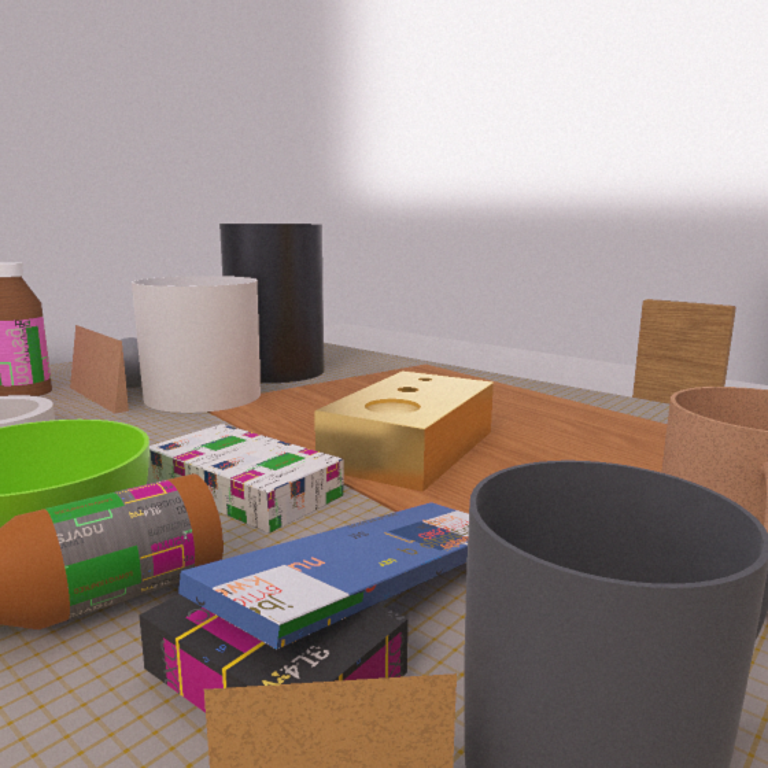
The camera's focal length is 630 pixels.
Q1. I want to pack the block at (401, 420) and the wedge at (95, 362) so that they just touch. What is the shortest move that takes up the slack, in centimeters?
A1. About 25 cm

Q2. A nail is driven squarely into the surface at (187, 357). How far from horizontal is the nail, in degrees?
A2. About 1°

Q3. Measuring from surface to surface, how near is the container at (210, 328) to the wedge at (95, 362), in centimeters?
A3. About 2 cm

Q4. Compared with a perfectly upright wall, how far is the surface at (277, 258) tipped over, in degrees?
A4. About 0°

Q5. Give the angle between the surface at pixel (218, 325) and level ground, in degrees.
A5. About 89°

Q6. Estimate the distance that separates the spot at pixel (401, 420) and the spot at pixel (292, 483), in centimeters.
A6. About 9 cm

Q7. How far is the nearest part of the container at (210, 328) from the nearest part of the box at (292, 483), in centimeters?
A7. About 13 cm

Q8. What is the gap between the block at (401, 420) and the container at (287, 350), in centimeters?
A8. About 19 cm

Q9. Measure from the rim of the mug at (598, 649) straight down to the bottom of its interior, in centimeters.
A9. About 9 cm

